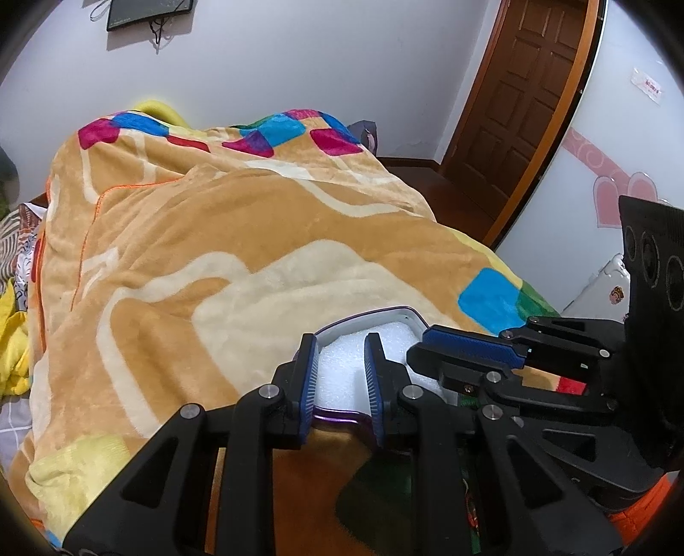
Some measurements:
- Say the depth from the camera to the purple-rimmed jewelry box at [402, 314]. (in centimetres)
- Maybe 18.2 cm.
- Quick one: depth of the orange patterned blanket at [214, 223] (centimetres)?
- The camera is 21.5 cm from the orange patterned blanket at [214, 223].
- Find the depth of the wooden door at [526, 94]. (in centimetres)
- Roughly 110.5 cm from the viewpoint.
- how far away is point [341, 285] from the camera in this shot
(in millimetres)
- 225 mm.
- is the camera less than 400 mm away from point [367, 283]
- Yep.
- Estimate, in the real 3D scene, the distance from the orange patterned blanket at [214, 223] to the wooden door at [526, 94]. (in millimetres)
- Around 1982 mm, point to point.
